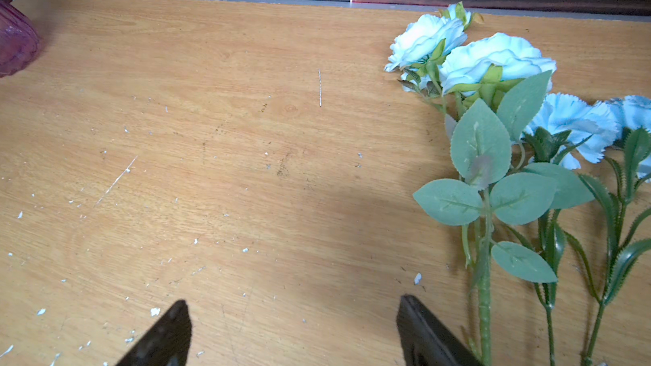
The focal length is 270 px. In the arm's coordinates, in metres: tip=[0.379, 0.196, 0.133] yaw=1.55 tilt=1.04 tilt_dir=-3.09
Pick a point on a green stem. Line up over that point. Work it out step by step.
Green stem: pixel (602, 305)
Spot straight below the gripper: (310, 330)
Offset right in the picture ~ 0.198 m
Offset up in the picture ~ 0.013 m
Picture right, in the arm's axes = (cos(yaw), sin(yaw)) = (cos(1.55), sin(1.55)) = (0.021, 1.000)
Picture up, in the arm's axes = (-sin(yaw), cos(yaw)) = (-1.000, 0.021)
Move = offset right * picture right + offset up * picture up = 0.198 * (0.021, 1.000) + 0.013 * (-1.000, 0.021) = (-0.009, 0.198) m
Goal = tip + move = (0.379, 0.196) + (-0.009, 0.198) = (0.370, 0.394) m
Length of the move = sqrt((-0.009)**2 + 0.198**2) = 0.198 m
Lined up already (within 0.02 m)? 0.198 >= 0.02, so no
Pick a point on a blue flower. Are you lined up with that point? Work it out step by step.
Blue flower: pixel (564, 113)
Spot straight below the gripper: (310, 330)
Offset right in the picture ~ 0.205 m
Offset up in the picture ~ 0.133 m
Picture right, in the arm's axes = (cos(yaw), sin(yaw)) = (cos(1.55), sin(1.55)) = (0.021, 1.000)
Picture up, in the arm's axes = (-sin(yaw), cos(yaw)) = (-1.000, 0.021)
Move = offset right * picture right + offset up * picture up = 0.205 * (0.021, 1.000) + 0.133 * (-1.000, 0.021) = (-0.129, 0.208) m
Goal = tip + move = (0.379, 0.196) + (-0.129, 0.208) = (0.250, 0.404) m
Length of the move = sqrt((-0.129)**2 + 0.208**2) = 0.245 m
Lined up (within 0.02 m)? 0.245 >= 0.02, so no
